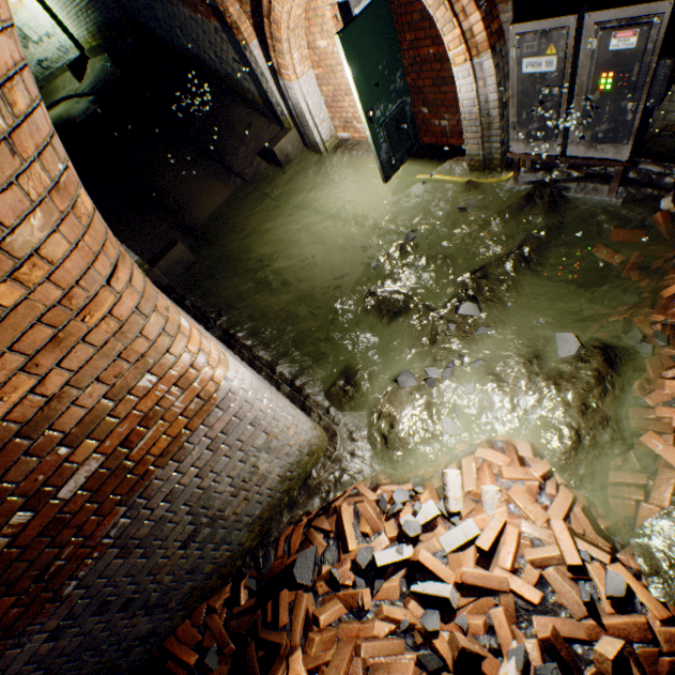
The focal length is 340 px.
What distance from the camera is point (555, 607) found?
2.28 m

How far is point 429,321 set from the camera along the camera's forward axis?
3.91 metres

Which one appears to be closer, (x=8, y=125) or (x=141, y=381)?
(x=8, y=125)

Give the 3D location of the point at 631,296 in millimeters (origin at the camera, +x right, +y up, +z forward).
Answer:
(2997, 416, 3484)

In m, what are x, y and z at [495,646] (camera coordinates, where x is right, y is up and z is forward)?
(1.04, -2.03, 2.25)

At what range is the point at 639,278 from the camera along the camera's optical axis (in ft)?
11.8

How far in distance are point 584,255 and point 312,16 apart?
5363 mm

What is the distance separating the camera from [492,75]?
3931 millimetres

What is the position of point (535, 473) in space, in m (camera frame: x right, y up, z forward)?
(1.64, -1.13, 2.84)

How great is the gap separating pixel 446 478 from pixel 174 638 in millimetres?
2630

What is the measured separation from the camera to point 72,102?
11.7 meters

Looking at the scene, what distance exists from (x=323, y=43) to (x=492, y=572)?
734cm

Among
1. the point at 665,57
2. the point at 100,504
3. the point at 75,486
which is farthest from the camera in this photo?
the point at 665,57

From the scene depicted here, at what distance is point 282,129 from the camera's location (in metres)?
7.50

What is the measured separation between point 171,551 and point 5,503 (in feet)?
4.16

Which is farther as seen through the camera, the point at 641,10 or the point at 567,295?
the point at 567,295

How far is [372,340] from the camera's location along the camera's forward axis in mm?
4437

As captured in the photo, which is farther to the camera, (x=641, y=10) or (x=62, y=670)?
(x=641, y=10)

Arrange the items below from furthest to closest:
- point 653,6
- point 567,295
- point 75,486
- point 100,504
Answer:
point 567,295
point 653,6
point 100,504
point 75,486

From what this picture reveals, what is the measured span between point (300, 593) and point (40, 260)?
2.84 meters

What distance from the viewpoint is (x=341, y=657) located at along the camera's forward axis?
230cm

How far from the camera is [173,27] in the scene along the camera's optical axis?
24.8 ft

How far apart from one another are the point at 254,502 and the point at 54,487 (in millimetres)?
1585
